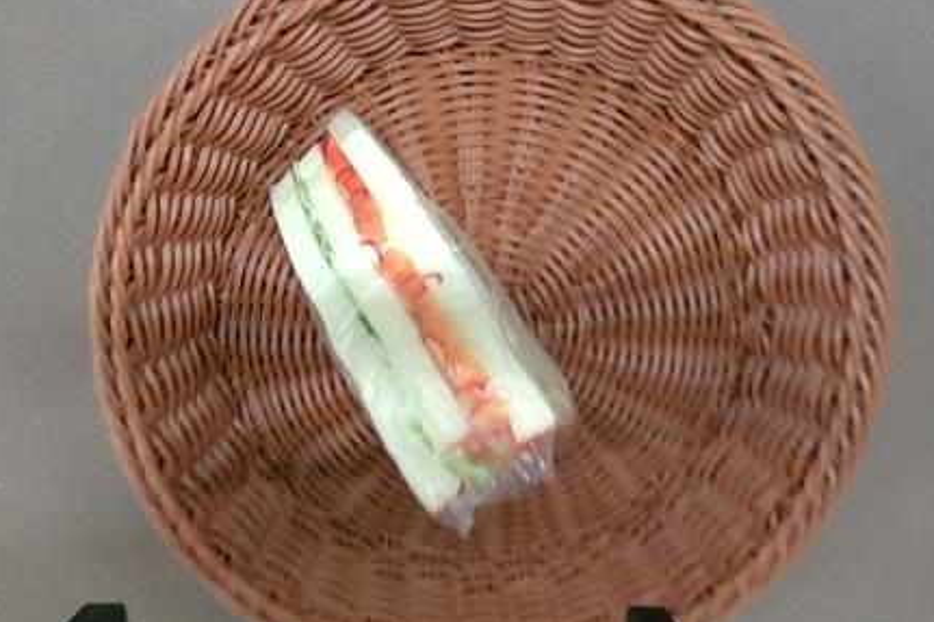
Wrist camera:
Q: how wide would u say the basket is
Give it in inches.
A: 11.4 in
Q: Is it the sandwich or the basket that's closer to the camera?
A: the sandwich
